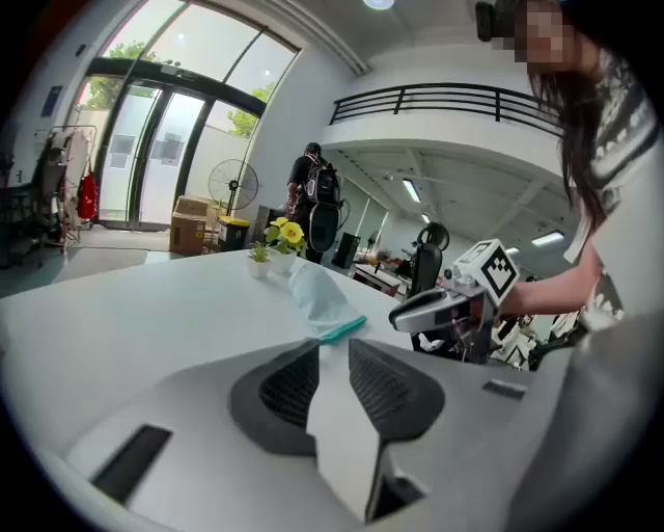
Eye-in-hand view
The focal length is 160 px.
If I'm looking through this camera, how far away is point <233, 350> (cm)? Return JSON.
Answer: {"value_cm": 17.0}
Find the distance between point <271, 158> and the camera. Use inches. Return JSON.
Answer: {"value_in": 93.7}
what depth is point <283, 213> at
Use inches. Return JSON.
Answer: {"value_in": 92.9}
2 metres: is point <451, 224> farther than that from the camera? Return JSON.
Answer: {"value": true}
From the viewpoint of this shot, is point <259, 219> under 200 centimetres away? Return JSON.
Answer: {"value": false}
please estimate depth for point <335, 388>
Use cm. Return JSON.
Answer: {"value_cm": 16.8}
